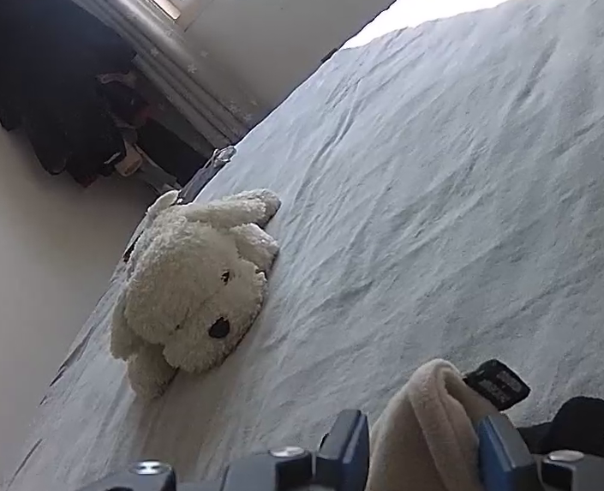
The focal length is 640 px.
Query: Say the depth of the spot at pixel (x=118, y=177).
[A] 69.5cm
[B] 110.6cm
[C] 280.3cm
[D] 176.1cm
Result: C
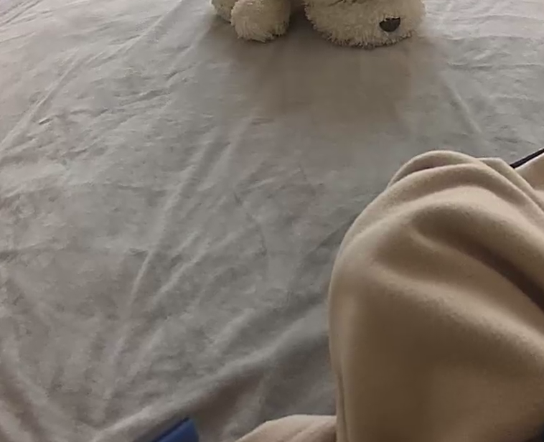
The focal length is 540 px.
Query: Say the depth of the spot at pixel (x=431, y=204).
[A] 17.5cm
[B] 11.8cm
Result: A
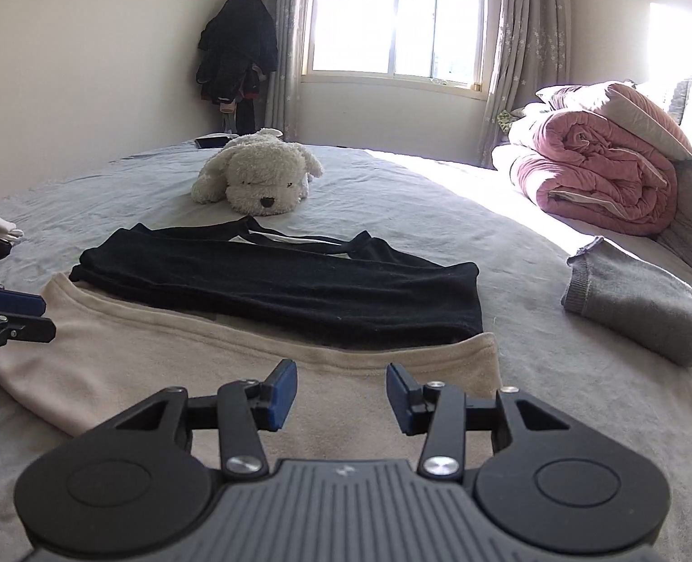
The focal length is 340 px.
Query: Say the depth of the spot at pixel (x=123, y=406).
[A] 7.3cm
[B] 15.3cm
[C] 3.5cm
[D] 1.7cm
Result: B
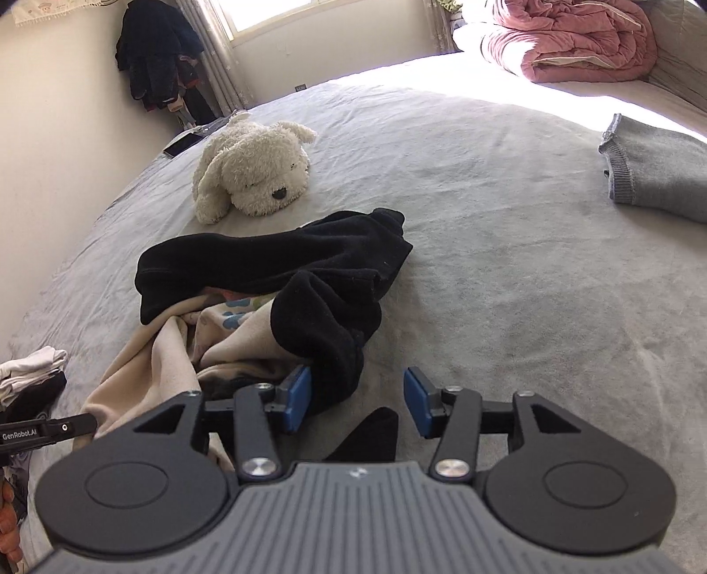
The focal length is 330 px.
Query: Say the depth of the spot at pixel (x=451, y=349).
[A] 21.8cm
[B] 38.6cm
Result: A
